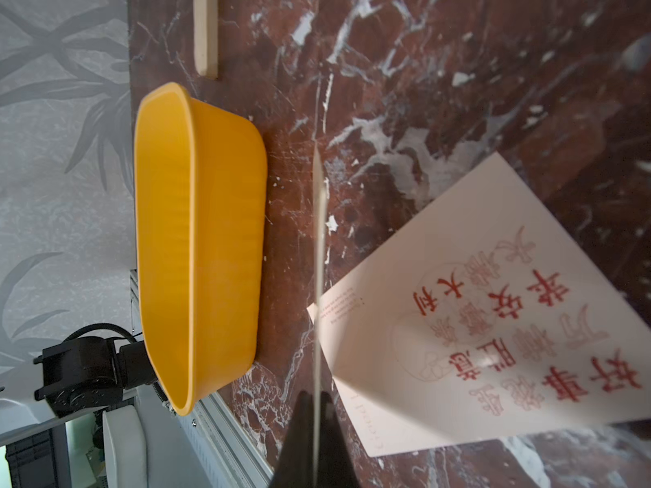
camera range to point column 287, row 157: 0.21 m
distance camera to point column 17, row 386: 0.30 m
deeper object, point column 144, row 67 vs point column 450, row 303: point column 144, row 67
